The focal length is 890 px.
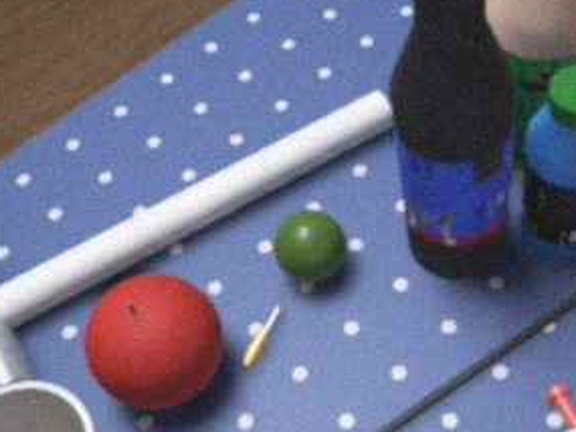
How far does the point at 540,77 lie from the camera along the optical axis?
1.507ft

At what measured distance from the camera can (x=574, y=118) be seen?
41.9 cm

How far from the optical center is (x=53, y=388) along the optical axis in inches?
17.08

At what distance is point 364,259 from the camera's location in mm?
535
